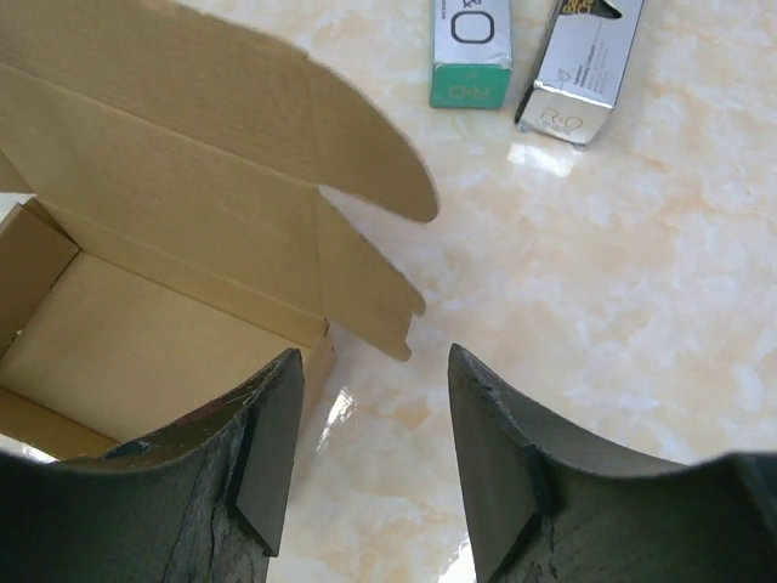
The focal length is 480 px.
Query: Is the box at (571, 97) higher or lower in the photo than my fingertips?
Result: The box at (571, 97) is higher in the photo.
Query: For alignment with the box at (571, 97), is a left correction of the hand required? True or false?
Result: False
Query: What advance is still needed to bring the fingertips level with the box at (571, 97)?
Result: Something like 18.0 centimeters.
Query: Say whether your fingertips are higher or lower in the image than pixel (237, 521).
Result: In the image, the fingertips appear higher than pixel (237, 521).
